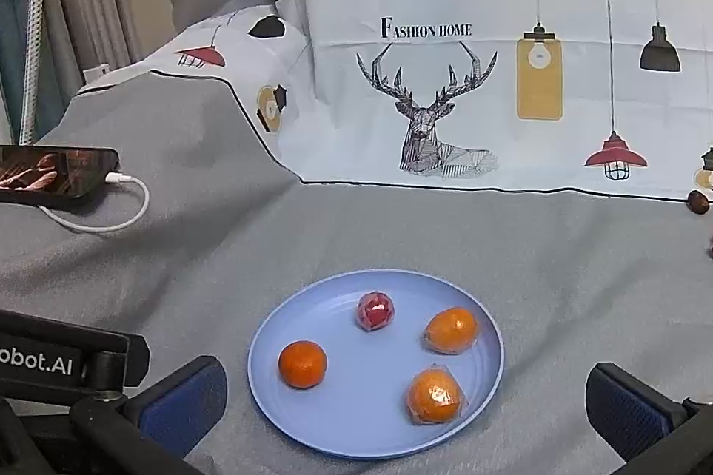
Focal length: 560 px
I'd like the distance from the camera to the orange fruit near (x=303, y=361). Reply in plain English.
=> About 419 millimetres.
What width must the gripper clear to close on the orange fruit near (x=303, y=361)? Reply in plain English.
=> That'd be about 38 millimetres.
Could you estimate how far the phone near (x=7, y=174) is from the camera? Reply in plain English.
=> That's 398 millimetres.
